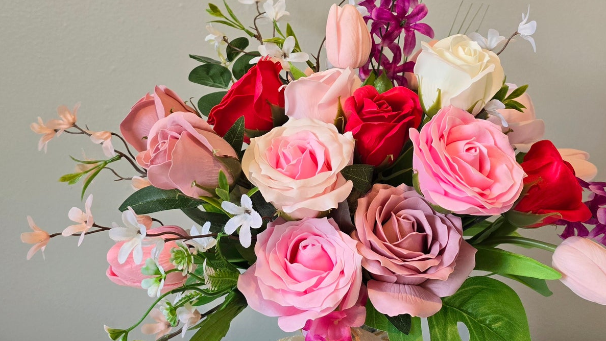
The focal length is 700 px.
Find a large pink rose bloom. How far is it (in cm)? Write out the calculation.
Location: (409, 251)
Edge pixels: (376, 184), (439, 308)
Size in the image = sqrt((439 - 376)^2 + (308 - 184)^2) = 139 px
Real size ≈ 8.7 cm
Distance = focal length * real size / size in the image = 700 * 8.7 / 139 = 43.8 cm
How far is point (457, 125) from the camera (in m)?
0.437
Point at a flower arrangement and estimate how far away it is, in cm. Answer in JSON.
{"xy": [351, 223], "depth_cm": 46.1}
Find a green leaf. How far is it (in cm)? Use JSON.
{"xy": [483, 329], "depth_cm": 47.9}
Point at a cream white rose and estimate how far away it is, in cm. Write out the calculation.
Location: (300, 166)
Edge pixels: (242, 164), (348, 165)
Size in the image = sqrt((348 - 242)^2 + (165 - 164)^2) = 106 px
Real size ≈ 6.3 cm
Distance = focal length * real size / size in the image = 700 * 6.3 / 106 = 41.6 cm
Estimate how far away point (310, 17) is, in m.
0.655
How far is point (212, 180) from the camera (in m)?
0.444
